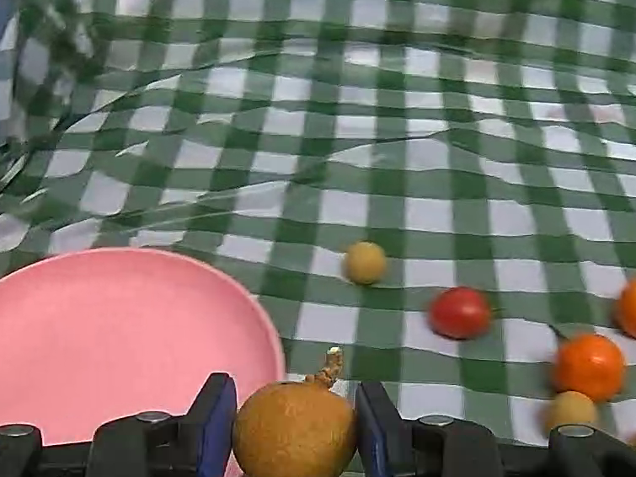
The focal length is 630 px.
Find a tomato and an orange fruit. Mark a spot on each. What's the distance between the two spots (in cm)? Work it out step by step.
Tomato: pixel (461, 313), depth ≈ 35.5 cm
Orange fruit: pixel (591, 366), depth ≈ 30.5 cm
Offset in the image plane ≈ 6.7 cm
Depth offset = 35.5 - 30.5 = 5.0 cm
Distance = √(offset in the image plane² + depth offset²) = √(6.7² + 5.0²) = 8.4 cm
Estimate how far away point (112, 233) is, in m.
0.44
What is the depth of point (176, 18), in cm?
61.8
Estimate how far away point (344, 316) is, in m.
0.38
